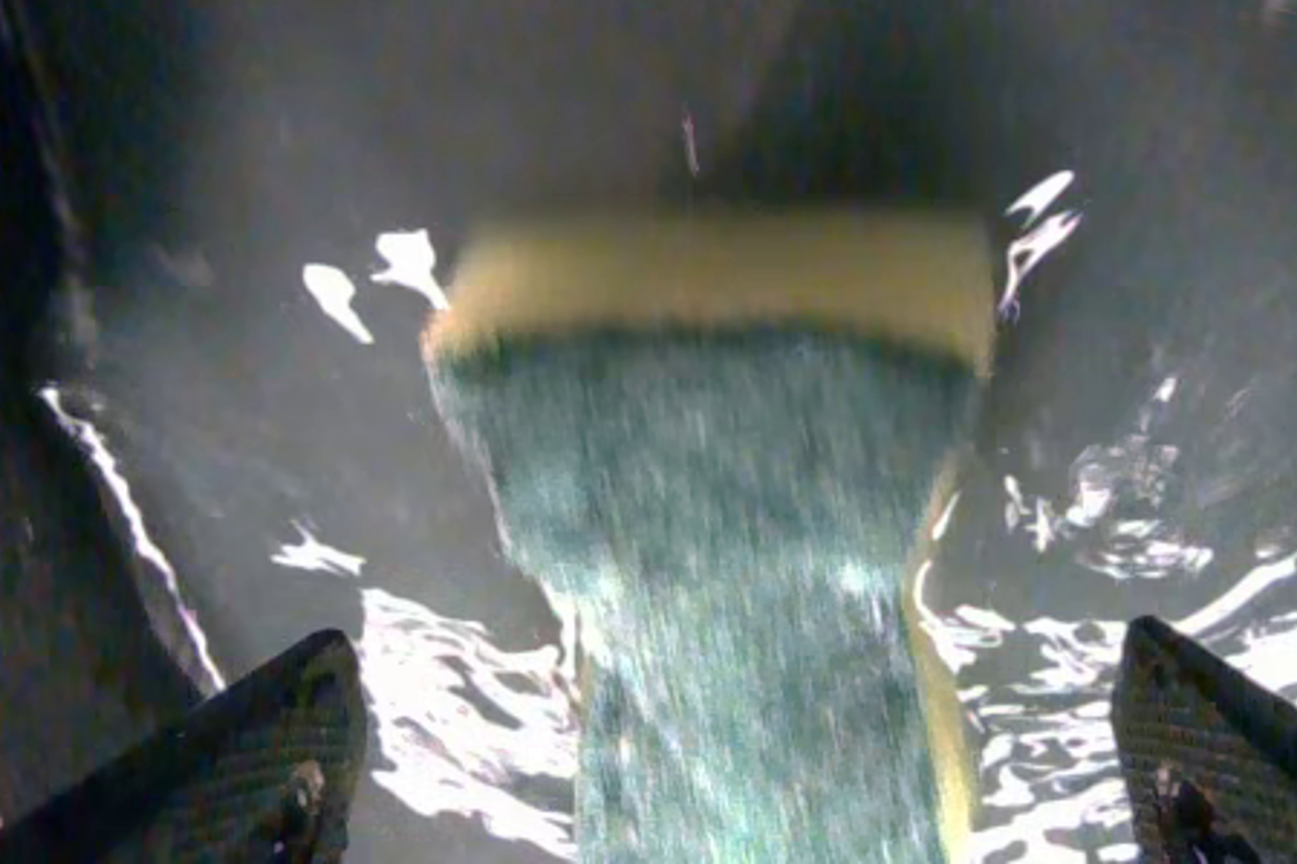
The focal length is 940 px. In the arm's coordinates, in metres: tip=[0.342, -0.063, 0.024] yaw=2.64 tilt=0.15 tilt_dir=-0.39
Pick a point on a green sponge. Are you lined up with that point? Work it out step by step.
Green sponge: at (717, 518)
Where the gripper would land: (748, 622)
Gap right in the image ≈ -0.004 m
Gap up in the image ≈ 0.013 m
Image right, in the arm's axes = (cos(yaw), sin(yaw)) = (cos(2.64), sin(2.64)) = (-0.877, 0.481)
Image up, in the arm's axes = (-sin(yaw), cos(yaw)) = (-0.481, -0.877)
Move = gap right * image right + gap up * image up = -0.004 * (-0.877, 0.481) + 0.013 * (-0.481, -0.877) = (-0.003, -0.013) m
Goal = tip + move = (0.342, -0.063) + (-0.003, -0.013) = (0.339, -0.076) m
Distance to move = sqrt((-0.003)^2 + (-0.013)^2) = 0.013 m
Lined up (within 0.02 m)? 0.013 < 0.02, so yes
